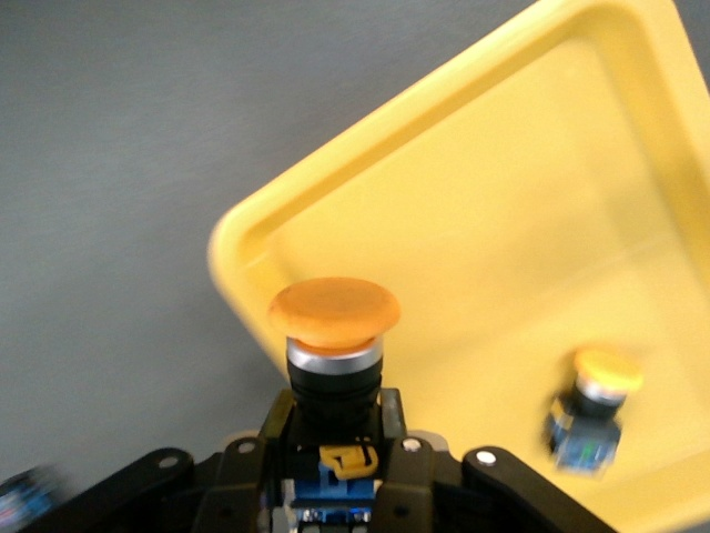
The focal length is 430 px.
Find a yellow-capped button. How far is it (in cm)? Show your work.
Pixel: (331, 313)
Edge pixels: (269, 315), (398, 315)
Apparent size = 398 − 269 = 129 px
Real size ≈ 3.8 cm
Distance = focal length × real size / apparent size = 430 × 3.8 / 129 = 12.7 cm
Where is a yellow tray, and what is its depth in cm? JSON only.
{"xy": [524, 197], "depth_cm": 25.2}
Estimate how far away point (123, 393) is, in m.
0.313
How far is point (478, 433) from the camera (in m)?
0.306
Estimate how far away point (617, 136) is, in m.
0.239
